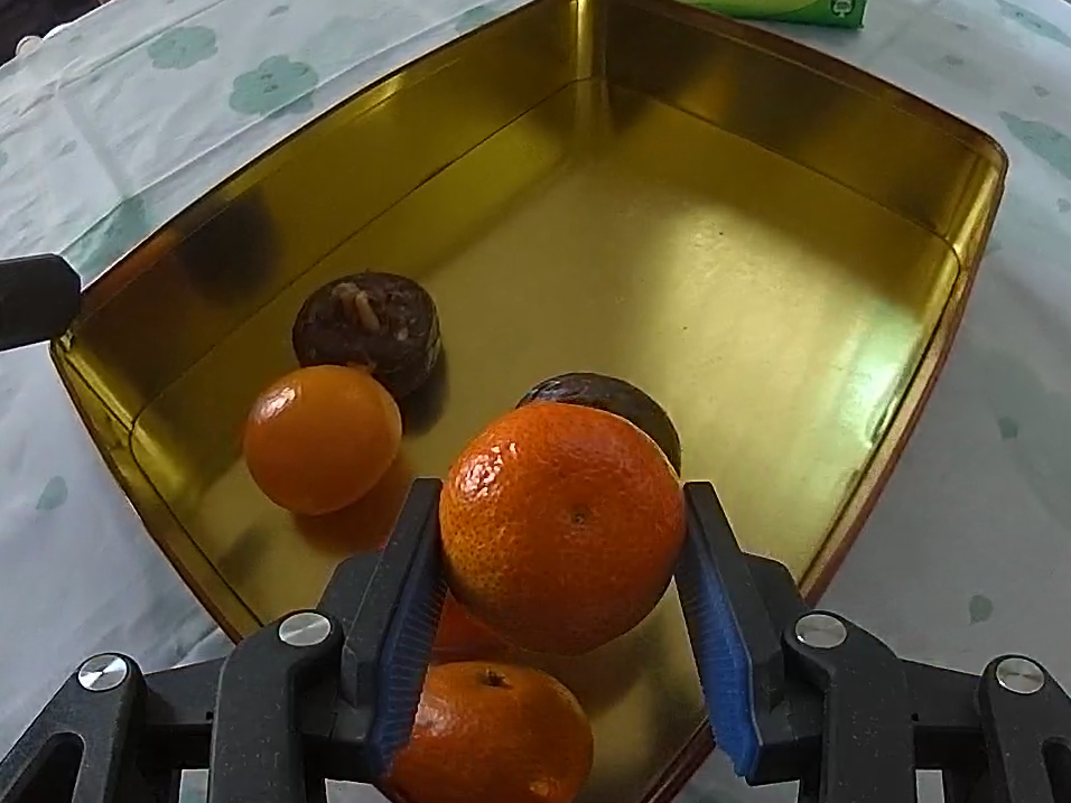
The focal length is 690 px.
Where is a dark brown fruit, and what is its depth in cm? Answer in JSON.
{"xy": [372, 321], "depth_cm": 17.2}
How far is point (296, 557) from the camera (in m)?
0.157
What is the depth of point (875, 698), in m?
0.062
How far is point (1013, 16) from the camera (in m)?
0.367
